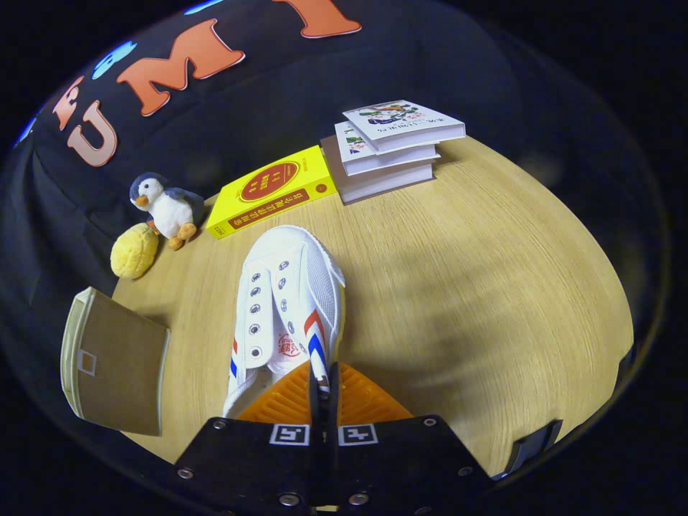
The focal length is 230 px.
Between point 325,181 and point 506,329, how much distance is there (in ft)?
1.169

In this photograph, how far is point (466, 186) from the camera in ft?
1.050

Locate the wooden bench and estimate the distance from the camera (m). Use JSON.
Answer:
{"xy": [488, 287], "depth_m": 0.212}

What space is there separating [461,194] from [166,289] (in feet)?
1.899

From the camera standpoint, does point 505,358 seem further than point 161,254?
No

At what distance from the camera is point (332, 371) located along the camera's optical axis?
0.120 m

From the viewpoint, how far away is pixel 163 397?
223 millimetres

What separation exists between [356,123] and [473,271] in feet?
1.154

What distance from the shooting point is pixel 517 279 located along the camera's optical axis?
20.1 centimetres

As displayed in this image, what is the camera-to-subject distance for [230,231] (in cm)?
41.9

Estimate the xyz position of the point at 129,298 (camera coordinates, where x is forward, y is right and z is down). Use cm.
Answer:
(42.7, -57.5, 11.9)

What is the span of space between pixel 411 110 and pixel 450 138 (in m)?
0.147

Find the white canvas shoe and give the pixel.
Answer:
[287, 308]

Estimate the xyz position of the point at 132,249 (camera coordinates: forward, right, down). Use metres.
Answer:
(0.411, -0.526, -0.032)

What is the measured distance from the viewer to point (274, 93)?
442 mm

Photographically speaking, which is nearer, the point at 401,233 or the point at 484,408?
the point at 484,408

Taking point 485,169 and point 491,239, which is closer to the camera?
point 491,239

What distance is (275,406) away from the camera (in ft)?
0.276

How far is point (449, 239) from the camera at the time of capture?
0.270 m
